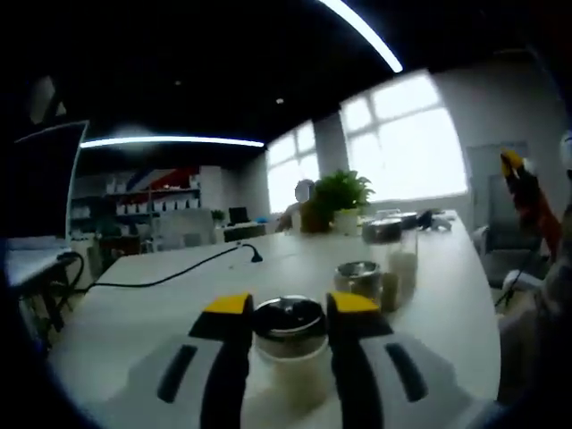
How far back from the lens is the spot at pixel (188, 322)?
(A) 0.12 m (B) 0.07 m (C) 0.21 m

(C)

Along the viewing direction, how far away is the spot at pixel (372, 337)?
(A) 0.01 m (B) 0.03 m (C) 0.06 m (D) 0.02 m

(C)

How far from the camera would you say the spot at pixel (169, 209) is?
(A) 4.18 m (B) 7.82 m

(A)

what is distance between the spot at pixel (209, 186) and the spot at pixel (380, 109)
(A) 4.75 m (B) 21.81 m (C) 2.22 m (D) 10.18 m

(A)

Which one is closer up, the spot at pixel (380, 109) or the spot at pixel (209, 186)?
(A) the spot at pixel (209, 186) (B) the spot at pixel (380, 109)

(B)

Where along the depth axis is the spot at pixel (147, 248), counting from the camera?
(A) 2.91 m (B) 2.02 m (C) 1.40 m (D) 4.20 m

(B)

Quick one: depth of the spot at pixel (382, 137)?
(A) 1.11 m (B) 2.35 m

(B)

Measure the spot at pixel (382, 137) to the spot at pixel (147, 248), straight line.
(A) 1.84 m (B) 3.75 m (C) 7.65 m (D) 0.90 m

(B)

